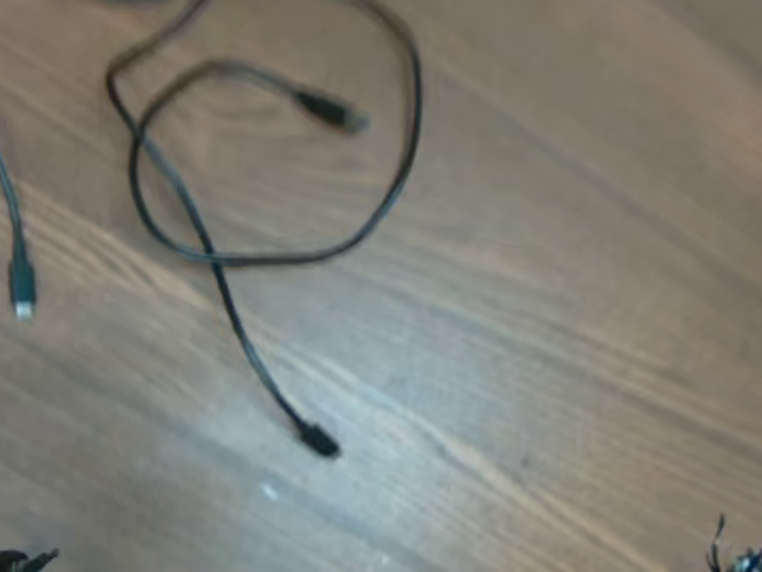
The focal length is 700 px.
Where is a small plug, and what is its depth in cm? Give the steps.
Pixel: (336, 114)
Endpoints: (295, 93), (364, 127)
Size in pixels = sqrt((364 - 295)^2 + (127 - 93)^2) = 77 px
True size ≈ 4.7 cm
Distance = focal length * true size / size in pixels = 700 * 4.7 / 77 = 42.7 cm
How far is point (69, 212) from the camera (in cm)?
38.6
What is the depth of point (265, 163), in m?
0.420
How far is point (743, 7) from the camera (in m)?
0.539
